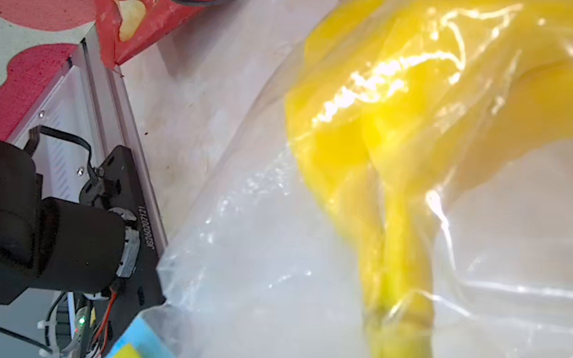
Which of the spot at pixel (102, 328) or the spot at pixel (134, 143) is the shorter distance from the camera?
the spot at pixel (102, 328)
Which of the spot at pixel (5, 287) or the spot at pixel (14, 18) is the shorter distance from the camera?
the spot at pixel (5, 287)
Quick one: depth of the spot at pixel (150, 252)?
40.3cm
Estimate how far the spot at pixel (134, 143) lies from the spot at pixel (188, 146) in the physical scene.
8.7cm
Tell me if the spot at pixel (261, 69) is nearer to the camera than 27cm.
nope
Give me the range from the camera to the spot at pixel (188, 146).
42.0cm
